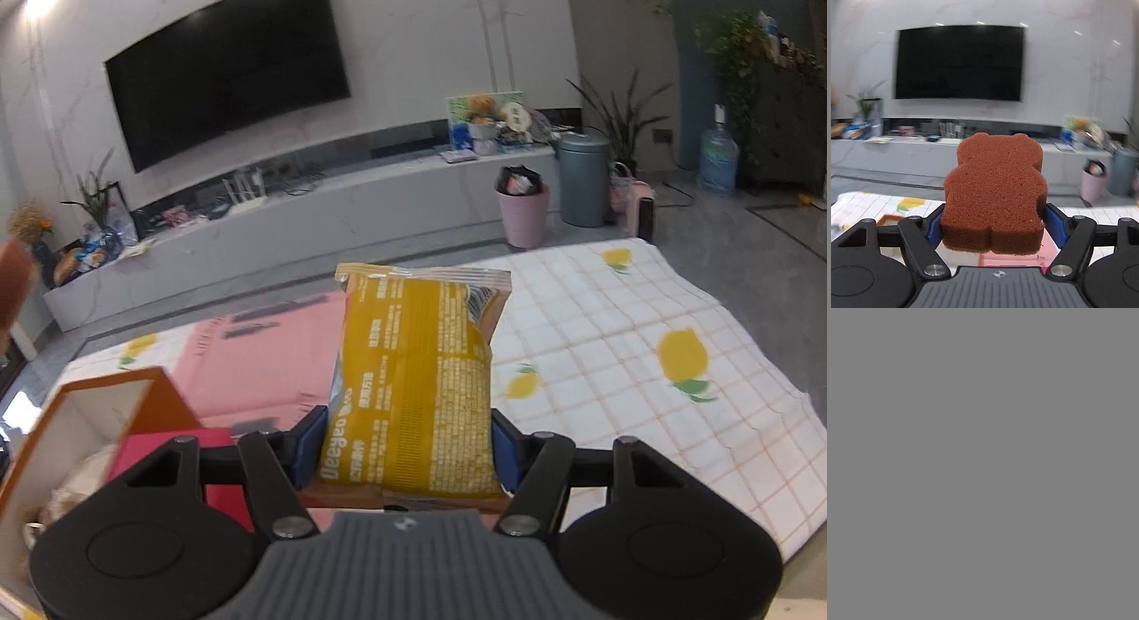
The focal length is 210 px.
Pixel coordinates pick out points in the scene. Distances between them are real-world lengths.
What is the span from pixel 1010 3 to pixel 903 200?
187.6cm

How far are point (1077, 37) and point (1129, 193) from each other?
1.486 m

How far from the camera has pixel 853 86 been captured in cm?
192.1

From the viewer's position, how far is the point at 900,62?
1749mm

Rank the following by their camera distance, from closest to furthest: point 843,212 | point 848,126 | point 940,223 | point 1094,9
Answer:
point 940,223
point 843,212
point 1094,9
point 848,126

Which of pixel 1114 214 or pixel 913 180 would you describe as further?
pixel 913 180

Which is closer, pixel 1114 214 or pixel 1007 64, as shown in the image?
pixel 1114 214

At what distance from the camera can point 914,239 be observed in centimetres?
7.9

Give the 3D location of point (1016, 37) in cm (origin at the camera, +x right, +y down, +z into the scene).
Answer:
(25.3, -99.1, 162.3)

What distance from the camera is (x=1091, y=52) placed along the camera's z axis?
1.670 m

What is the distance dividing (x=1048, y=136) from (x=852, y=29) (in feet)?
7.988

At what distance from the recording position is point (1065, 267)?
0.194ft

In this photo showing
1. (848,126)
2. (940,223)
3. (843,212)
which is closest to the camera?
(940,223)

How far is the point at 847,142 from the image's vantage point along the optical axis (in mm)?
1834

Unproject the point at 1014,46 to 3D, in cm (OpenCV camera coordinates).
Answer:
(23.6, -91.3, 164.5)

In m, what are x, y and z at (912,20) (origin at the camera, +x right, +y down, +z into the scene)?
(-0.725, -1.293, 1.716)

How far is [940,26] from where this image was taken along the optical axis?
64.74 inches

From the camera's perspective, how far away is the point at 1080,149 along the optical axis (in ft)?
5.765

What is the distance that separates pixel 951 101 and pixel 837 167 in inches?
56.00

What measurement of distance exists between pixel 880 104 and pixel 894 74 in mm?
347

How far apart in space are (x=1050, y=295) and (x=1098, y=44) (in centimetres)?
218.9

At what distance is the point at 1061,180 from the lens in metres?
1.751

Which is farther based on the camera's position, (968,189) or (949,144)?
(949,144)
